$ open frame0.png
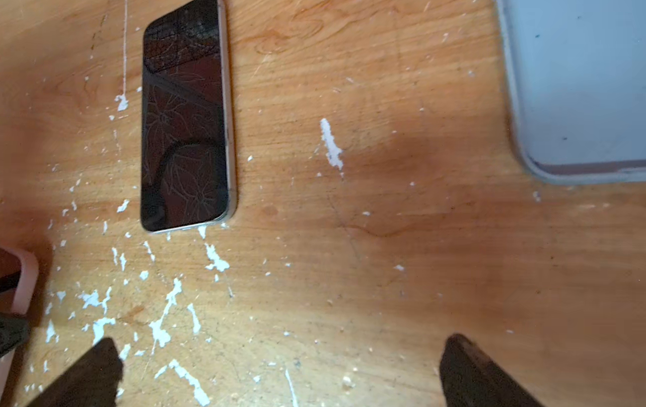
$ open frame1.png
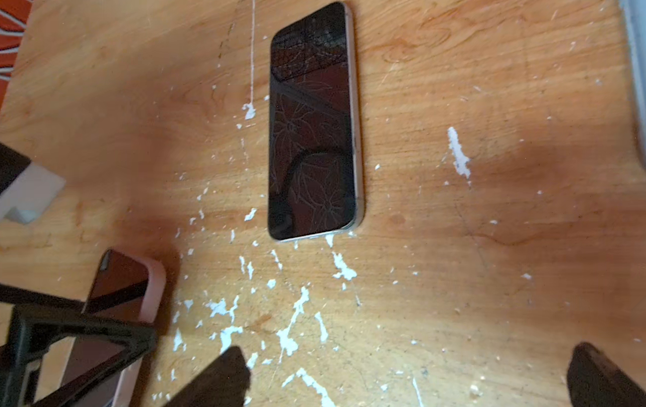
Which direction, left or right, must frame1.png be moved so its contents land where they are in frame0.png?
left
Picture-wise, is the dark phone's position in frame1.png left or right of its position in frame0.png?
right
